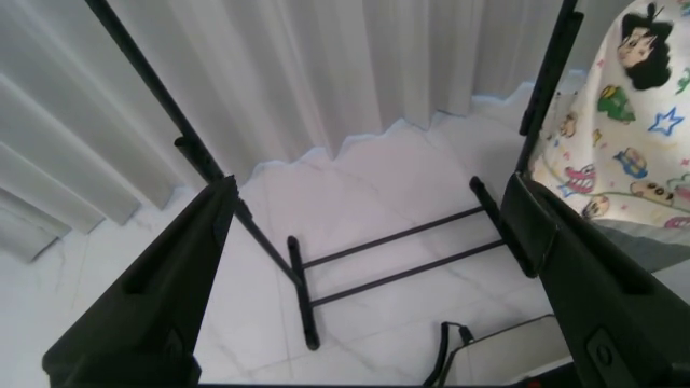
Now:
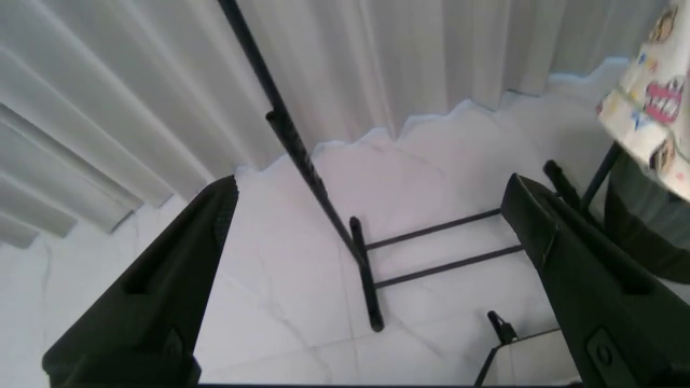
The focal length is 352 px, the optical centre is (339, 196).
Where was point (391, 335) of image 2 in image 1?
[327, 353]
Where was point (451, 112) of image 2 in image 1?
[386, 132]
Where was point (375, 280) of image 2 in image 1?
[312, 299]
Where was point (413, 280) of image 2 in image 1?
[349, 297]
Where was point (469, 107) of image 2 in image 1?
[403, 126]
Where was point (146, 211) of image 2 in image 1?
[73, 237]
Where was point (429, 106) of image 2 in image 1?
[365, 126]
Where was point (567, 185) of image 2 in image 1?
[489, 199]
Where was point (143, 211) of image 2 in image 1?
[71, 238]
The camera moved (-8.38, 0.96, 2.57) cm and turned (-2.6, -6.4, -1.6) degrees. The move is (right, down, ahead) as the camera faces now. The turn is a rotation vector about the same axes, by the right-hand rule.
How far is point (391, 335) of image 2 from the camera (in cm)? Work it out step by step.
In image 1: (327, 353)
Lens distortion: small
Without the rotation = (327, 353) rotated by (2.6, 6.4, 1.6) degrees = (362, 335)
Shift in x = 362 - 391 = -29 px
Pixels from centre = 362 - 339 = 23 px
Depth = (focal length * move right - pixels from centre * move ahead) / shift = (352 * (-8.38) - 23 * 2.57) / (-29) = (-2949.76 - 59.11) / (-29) = -3008.87 / (-29) = 103.8 cm
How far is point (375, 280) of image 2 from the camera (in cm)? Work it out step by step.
In image 1: (312, 299)
Lens distortion: small
Without the rotation = (312, 299) rotated by (2.6, 6.4, 1.6) degrees = (349, 281)
Shift in x = 349 - 375 = -26 px
Pixels from centre = 349 - 339 = 10 px
Depth = (focal length * move right - pixels from centre * move ahead) / shift = (352 * (-8.38) - 10 * 2.57) / (-26) = (-2949.76 - 25.7) / (-26) = -2975.46 / (-26) = 114.4 cm
